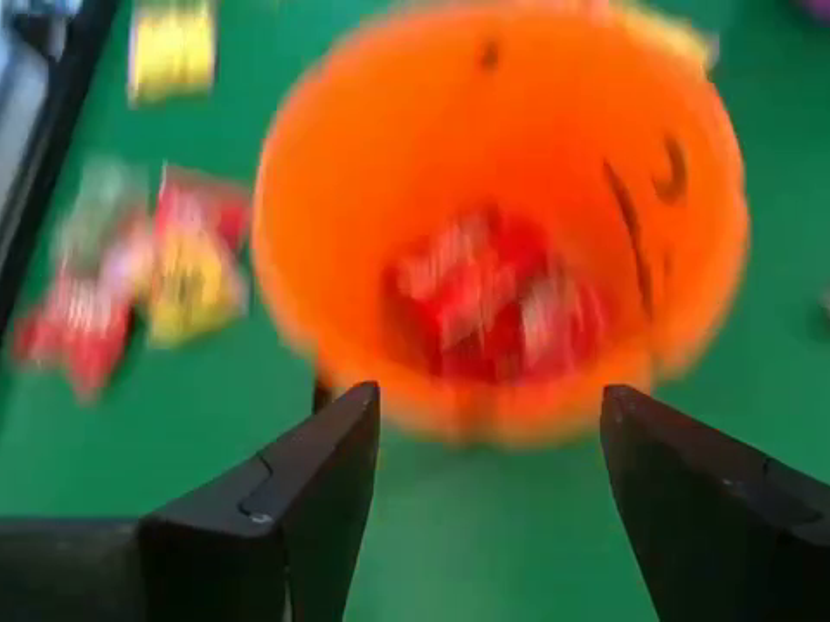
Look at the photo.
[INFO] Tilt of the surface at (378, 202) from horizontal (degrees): 81
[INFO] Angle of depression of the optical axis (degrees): 67
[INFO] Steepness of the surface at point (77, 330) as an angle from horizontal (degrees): 3
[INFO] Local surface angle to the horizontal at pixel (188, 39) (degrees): 1
